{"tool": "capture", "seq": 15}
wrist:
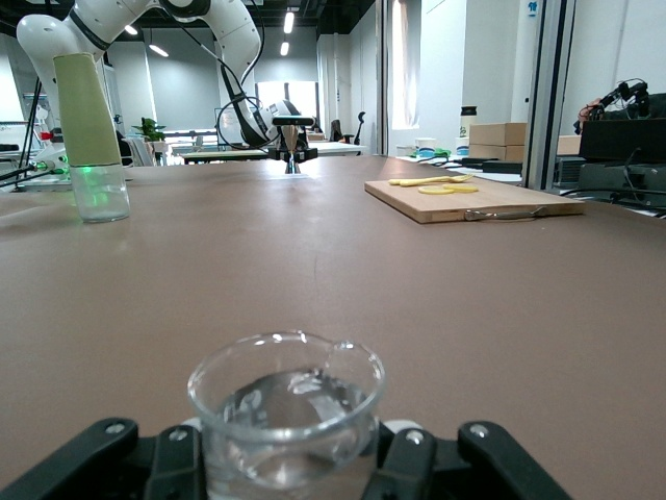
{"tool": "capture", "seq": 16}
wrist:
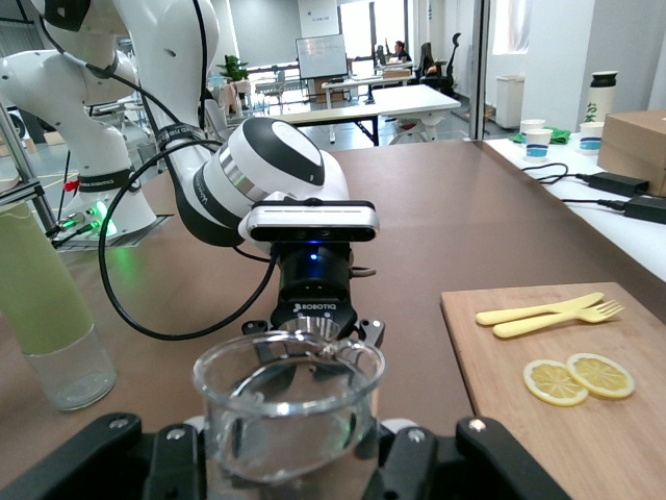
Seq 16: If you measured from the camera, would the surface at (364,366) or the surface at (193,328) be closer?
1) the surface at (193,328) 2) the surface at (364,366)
2
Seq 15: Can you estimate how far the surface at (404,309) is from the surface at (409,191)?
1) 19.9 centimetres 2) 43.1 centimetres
2
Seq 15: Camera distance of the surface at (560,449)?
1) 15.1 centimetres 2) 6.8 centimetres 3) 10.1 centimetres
1
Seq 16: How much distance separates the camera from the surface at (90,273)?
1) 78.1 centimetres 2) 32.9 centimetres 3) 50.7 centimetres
1
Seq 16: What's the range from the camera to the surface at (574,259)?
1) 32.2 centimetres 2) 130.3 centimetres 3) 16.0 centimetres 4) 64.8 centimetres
4
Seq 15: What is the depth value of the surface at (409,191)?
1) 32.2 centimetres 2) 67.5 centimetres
2
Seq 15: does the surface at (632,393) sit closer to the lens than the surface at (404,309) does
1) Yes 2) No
1
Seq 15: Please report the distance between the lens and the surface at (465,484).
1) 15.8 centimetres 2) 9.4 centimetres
2
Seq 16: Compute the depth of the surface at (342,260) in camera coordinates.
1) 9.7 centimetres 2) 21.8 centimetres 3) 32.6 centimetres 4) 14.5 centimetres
3
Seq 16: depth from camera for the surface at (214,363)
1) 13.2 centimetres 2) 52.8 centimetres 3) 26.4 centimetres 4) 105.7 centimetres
1
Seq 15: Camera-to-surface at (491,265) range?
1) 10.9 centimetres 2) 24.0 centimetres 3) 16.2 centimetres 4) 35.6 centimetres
4
